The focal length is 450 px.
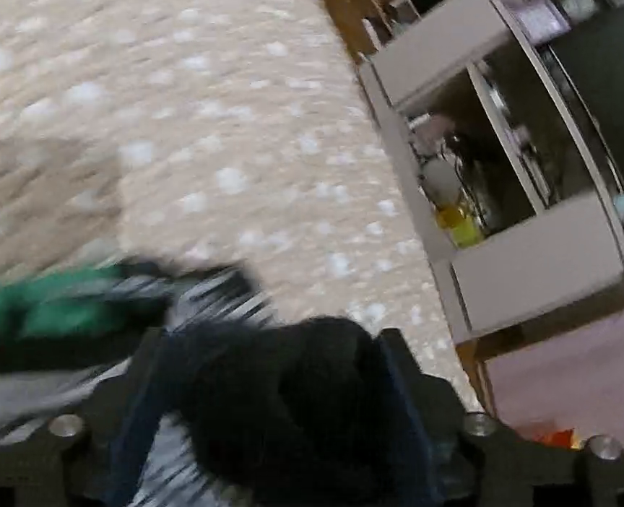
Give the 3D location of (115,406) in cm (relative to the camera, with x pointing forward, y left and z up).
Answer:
(8.1, 4.0, -3.2)

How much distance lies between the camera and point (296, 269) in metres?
0.283

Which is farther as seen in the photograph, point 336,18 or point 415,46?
point 336,18

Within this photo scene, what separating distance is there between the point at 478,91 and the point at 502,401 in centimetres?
104.8

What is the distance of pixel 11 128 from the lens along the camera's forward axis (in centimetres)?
17.5

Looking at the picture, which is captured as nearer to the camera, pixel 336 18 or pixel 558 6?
pixel 558 6

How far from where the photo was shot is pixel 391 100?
1605mm

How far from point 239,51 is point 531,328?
1.438 meters

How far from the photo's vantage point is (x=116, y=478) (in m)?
0.068

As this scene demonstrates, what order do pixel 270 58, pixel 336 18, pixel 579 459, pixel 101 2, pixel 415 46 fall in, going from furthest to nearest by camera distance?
pixel 336 18
pixel 415 46
pixel 270 58
pixel 101 2
pixel 579 459

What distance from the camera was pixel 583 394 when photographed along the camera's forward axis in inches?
46.56

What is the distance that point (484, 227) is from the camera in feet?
4.810

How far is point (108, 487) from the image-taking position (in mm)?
64

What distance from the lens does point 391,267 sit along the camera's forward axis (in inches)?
14.17

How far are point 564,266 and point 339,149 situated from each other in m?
1.108

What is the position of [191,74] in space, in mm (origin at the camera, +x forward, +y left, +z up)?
(276, 81, 121)

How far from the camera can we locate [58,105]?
0.650 ft

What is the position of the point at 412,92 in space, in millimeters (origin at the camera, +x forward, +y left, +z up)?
(1540, -381, 586)

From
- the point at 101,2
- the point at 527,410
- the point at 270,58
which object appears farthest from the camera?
the point at 527,410

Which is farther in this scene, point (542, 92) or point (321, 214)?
point (542, 92)

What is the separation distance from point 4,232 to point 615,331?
1483 mm

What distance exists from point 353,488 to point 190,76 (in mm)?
264

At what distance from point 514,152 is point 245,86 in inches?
46.59
